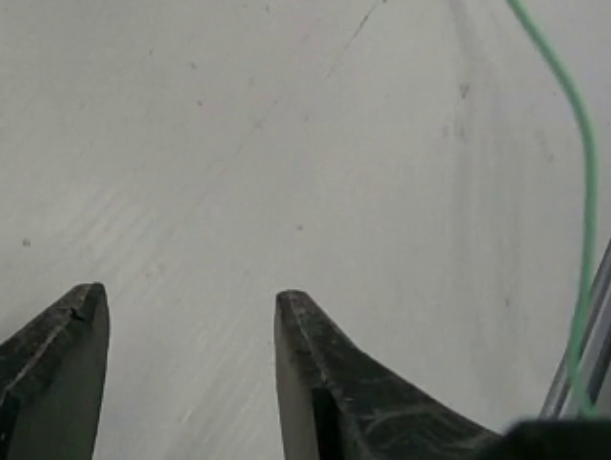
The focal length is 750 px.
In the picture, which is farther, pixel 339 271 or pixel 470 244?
pixel 470 244

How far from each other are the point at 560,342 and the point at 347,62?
0.486 feet

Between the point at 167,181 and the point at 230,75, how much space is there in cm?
3.9

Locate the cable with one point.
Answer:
(554,60)

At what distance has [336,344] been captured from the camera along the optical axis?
113mm

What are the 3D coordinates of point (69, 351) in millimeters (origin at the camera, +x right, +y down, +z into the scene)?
(-35, 18, 107)

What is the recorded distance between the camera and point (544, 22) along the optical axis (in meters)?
0.328

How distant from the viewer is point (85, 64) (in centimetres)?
19.1

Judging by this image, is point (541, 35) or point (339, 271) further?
point (541, 35)

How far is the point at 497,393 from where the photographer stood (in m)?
0.288

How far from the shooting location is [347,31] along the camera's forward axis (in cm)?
25.4

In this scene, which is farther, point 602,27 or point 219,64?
point 602,27

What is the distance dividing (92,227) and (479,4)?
186 mm

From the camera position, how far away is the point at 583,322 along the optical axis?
0.328 m

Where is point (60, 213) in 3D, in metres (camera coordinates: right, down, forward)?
(-0.062, -0.004, 0.184)

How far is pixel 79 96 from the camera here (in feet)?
0.622

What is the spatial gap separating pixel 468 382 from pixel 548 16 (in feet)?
0.526

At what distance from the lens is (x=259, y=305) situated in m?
0.222
